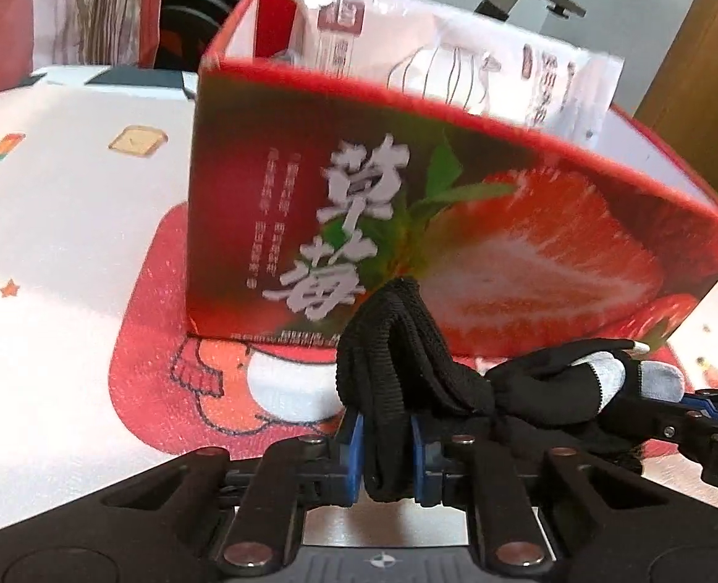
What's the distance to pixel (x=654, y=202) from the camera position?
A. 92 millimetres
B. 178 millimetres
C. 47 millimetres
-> B.
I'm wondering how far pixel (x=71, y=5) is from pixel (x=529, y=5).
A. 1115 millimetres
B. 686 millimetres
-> A.
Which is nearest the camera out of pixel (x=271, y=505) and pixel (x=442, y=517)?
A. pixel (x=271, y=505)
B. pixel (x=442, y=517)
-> A.
